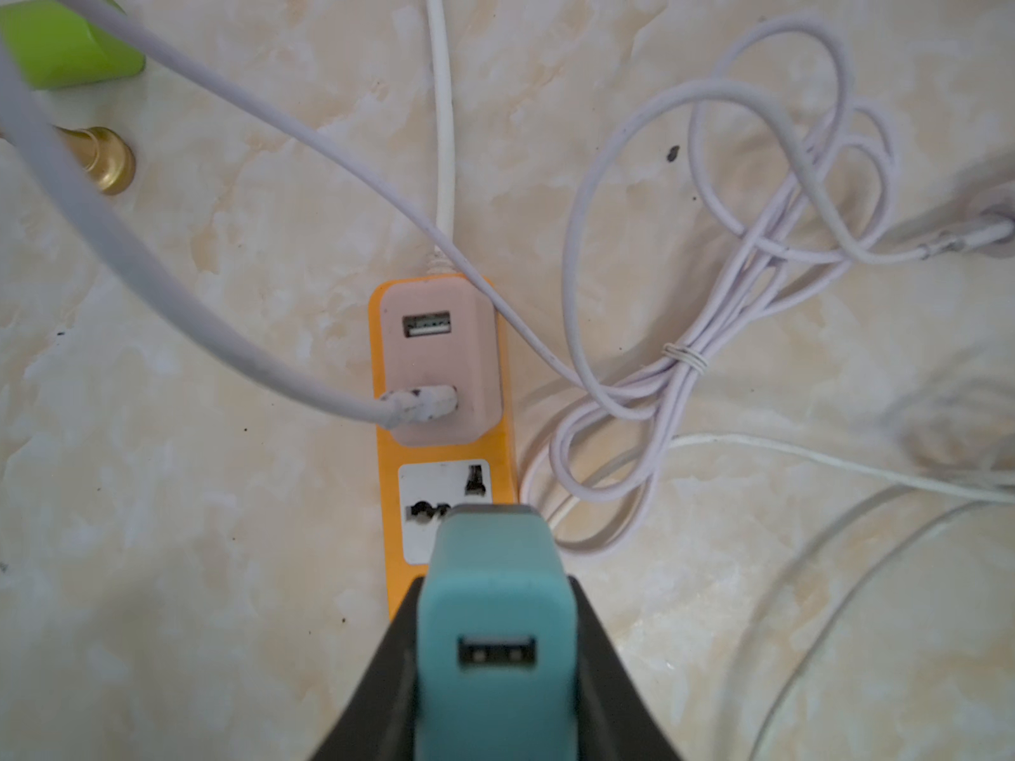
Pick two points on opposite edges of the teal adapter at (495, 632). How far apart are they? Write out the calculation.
Physical span ≈ 2.5 cm
Endpoints: (417, 632), (576, 632)
Span in pixels = 576 − 417 = 159 px
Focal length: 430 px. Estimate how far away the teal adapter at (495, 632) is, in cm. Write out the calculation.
Distance from the camera = focal length × physical span / span in pixels = 430 × 2.5 / 159 = 6.8 cm
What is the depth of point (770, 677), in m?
0.168
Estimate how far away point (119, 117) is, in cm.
20.4
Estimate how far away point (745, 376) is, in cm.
17.2
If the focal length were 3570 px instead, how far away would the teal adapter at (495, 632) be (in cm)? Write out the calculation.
Distance from the camera = focal length × physical span / span in pixels = 3570 × 2.5 / 159 = 56.1 cm
